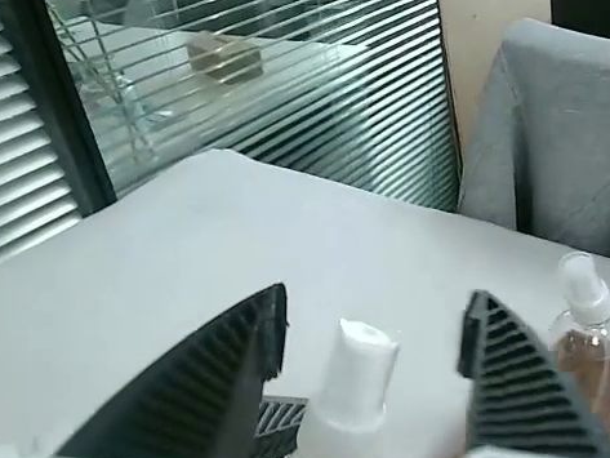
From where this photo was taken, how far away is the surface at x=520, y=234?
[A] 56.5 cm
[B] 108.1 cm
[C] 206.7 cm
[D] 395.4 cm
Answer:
A
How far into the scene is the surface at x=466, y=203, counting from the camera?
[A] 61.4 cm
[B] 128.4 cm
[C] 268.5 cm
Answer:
A
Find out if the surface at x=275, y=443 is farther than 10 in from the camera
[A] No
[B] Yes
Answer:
A
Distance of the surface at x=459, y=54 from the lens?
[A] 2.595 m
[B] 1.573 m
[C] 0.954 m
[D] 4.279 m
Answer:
C
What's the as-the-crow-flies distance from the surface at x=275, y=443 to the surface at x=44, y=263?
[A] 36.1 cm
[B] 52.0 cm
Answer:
B
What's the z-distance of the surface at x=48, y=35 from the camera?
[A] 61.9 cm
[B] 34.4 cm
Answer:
A
